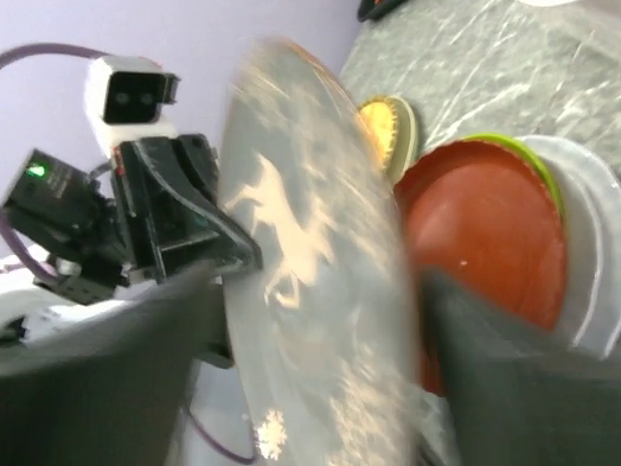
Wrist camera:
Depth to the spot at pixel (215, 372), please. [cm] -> 83.4 cm.
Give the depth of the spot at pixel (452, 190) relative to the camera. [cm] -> 34.6 cm.
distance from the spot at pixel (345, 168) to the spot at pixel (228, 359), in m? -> 0.449 m.
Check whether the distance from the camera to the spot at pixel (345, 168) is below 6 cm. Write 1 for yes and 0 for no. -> 0
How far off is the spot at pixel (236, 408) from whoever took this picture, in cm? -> 72.8 cm.
